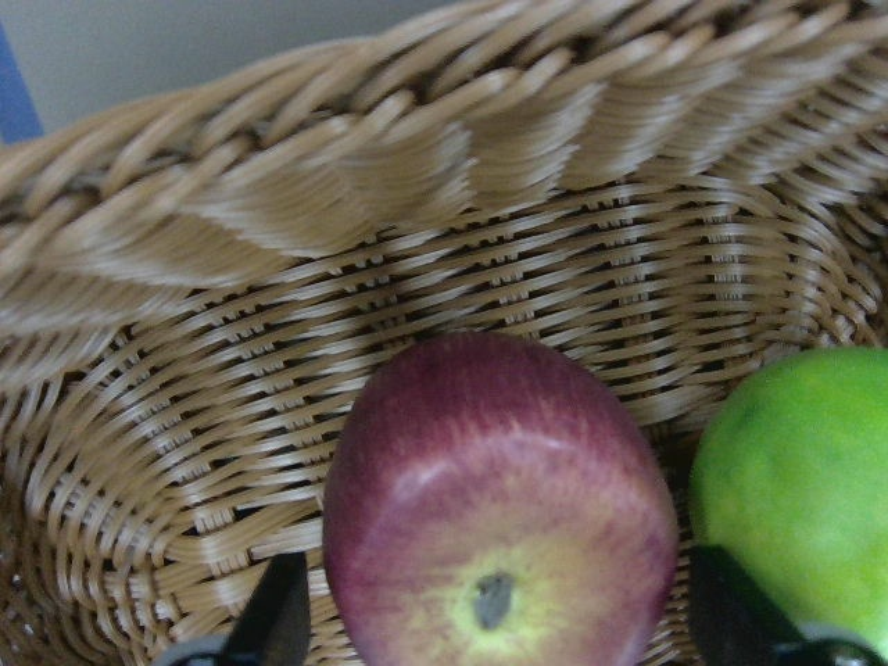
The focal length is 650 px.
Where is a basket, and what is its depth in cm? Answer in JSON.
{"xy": [278, 250], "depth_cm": 14.3}
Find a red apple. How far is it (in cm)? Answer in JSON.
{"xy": [500, 501], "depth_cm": 11.4}
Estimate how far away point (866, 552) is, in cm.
12.7
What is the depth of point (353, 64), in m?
0.096
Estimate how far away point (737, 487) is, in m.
0.148
